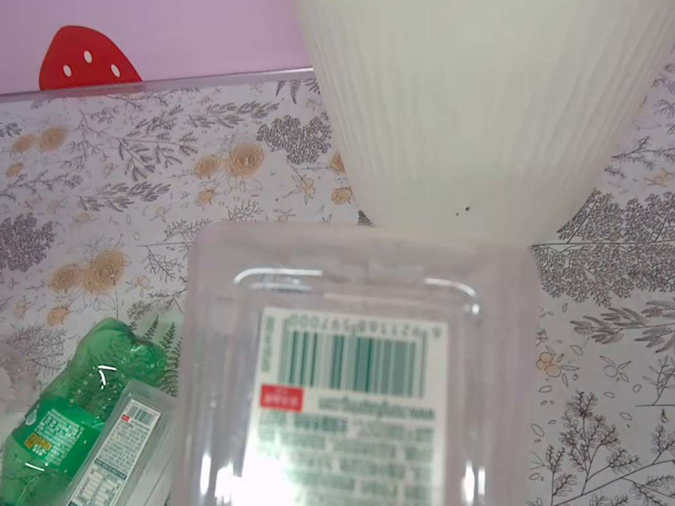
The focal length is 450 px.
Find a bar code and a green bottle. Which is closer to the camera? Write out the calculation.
Bar code: pixel (377, 365), depth ≈ 6.0 cm
Green bottle: pixel (53, 437), depth ≈ 30.1 cm
Compare the depths: 6.0 < 30.1
Closer to the camera: bar code
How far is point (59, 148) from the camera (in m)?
0.527
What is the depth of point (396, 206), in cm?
33.6
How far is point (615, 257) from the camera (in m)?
0.342
